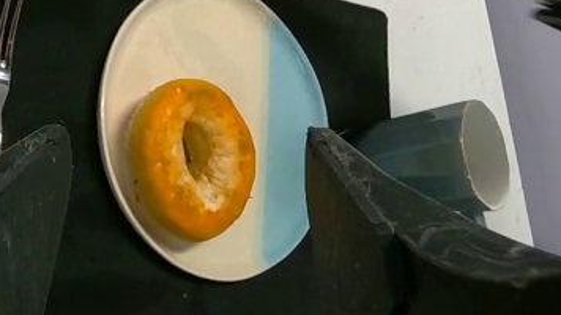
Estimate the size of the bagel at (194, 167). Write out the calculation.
Real size ≈ 9.6 cm
Endpoints: (181, 79), (206, 238)
Apparent size = √((206 - 181)² + (238 - 79)²) = 161 px
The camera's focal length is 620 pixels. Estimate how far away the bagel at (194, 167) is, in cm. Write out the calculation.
Distance = focal length × real size / apparent size = 620 × 9.6 / 161 = 37.0 cm
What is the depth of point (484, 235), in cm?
8.2
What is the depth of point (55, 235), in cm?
13.4
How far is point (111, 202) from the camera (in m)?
0.368
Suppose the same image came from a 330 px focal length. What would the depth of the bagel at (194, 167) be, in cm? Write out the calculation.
Distance = focal length × real size / apparent size = 330 × 9.6 / 161 = 19.7 cm
